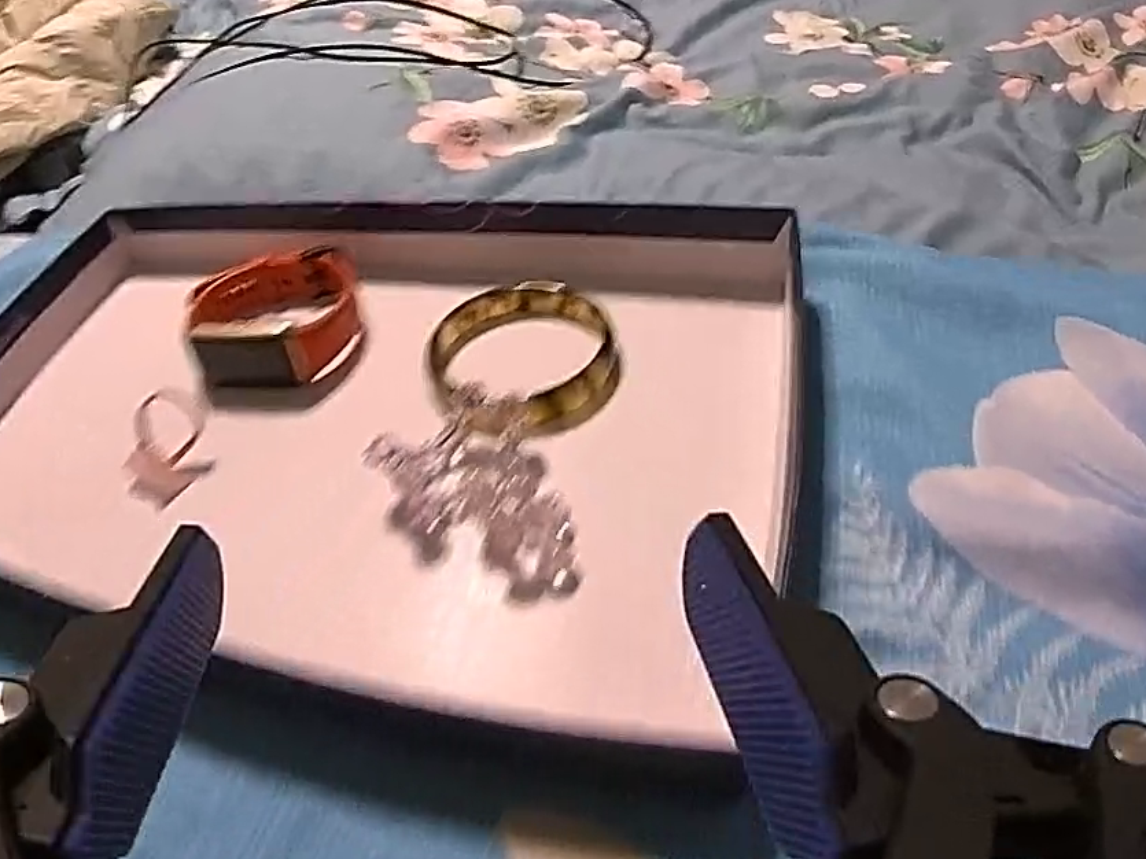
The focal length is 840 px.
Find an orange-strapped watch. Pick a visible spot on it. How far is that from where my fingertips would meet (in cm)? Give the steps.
Where the fingertips would meet: at (455, 560), depth ~ 12.9 cm
Orange-strapped watch: at (240, 334), depth ~ 28.0 cm
Ahead = object depth - fingertip depth = 28.0 - 12.9 = 15.1 cm
Right of the fingertips ~ -7.1 cm
Down from the fingertips ~ -3.4 cm
Total distance = sqrt(ahead**2 + right**2 + down**2) = sqrt(15.1**2 + (-7.1)**2 + (-3.4)**2) = 17.0 cm
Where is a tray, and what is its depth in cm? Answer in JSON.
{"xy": [4, 469], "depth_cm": 28.5}
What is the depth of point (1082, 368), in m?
0.215
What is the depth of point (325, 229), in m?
0.332
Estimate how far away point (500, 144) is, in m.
0.587
